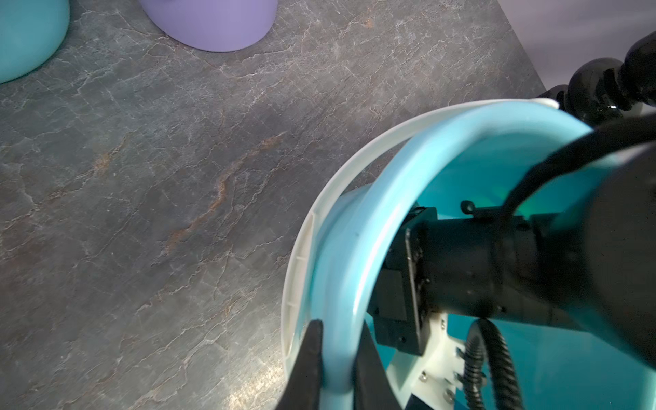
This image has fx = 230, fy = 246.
Camera distance of point 329,346 in mm? Leave out the unit.
72
From the camera's point of view, which is nearer: point 90,268 or point 199,41?
point 90,268
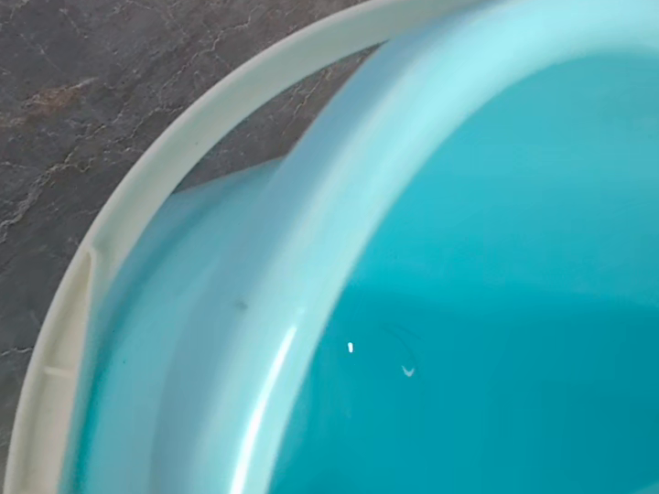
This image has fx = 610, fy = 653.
Camera distance of point 27,67 in mm? Leave out the unit.
271
From the camera's point of view, which is nearer: point 191,81 or point 230,286?
point 230,286
